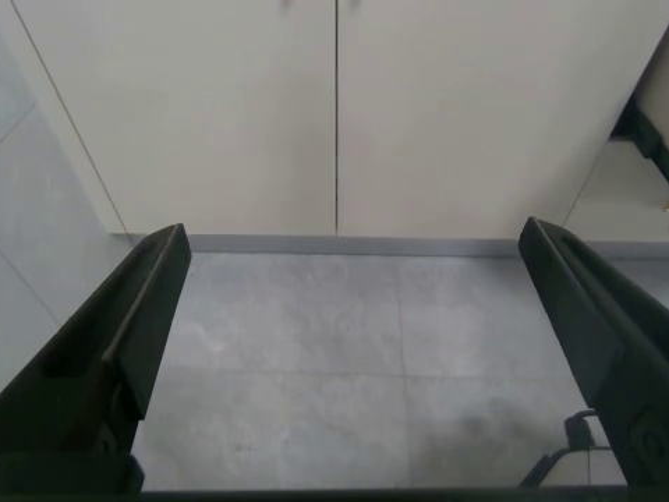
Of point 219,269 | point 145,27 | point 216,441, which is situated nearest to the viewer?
point 145,27

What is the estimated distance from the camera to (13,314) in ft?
2.082

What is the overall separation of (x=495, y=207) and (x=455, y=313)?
232mm

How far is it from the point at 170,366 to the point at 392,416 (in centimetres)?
41.7

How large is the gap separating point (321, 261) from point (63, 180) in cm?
52.0

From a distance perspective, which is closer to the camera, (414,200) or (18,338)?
(18,338)

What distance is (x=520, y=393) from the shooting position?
81.6cm

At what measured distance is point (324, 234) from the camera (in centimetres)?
89.5

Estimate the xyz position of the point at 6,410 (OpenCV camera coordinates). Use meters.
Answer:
(-0.051, 0.025, 0.068)

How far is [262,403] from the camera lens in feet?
2.617

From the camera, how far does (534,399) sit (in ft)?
2.653

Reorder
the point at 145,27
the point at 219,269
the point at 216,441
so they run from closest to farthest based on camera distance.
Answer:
the point at 145,27 < the point at 216,441 < the point at 219,269

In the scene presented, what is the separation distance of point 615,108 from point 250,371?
2.421 ft

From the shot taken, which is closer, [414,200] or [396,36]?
[396,36]

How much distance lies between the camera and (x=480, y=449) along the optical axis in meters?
0.753

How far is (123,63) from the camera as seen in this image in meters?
0.630

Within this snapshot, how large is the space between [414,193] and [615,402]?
738 millimetres

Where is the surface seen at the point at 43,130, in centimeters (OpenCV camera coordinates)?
(-45.1, -18.8, 68.8)

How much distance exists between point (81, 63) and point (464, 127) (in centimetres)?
57.0

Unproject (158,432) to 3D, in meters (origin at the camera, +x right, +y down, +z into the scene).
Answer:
(-0.301, 0.312, 0.759)

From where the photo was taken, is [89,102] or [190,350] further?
[190,350]

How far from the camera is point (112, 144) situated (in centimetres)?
73.5

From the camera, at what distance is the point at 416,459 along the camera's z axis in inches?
29.17
